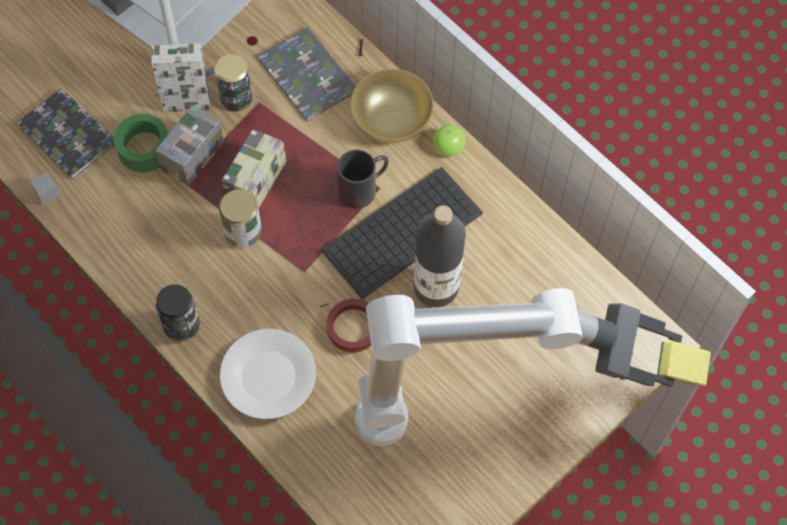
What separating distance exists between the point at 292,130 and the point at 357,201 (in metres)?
0.23

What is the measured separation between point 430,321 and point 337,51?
36.52 inches

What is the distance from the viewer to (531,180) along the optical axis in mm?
3021

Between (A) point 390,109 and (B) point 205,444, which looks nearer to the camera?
(A) point 390,109

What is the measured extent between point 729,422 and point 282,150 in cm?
141.6

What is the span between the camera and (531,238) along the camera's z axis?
2.81 m

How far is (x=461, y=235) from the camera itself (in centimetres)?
254.0

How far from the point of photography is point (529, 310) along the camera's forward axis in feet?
7.78

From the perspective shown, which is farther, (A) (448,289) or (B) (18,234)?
(B) (18,234)

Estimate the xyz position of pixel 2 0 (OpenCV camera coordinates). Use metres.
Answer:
(-0.831, -0.556, 3.035)

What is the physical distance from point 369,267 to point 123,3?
792 mm

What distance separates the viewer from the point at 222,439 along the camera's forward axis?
3.51 metres

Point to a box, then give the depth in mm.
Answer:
(189, 145), 2793 mm

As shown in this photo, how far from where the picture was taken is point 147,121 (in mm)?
2862

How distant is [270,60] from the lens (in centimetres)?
296.9

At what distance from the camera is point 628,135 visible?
388.6 cm

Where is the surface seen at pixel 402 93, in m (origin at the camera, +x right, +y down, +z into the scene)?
(0.019, -0.345, 2.932)

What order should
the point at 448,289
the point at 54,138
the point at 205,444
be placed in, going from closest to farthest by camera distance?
the point at 448,289
the point at 54,138
the point at 205,444
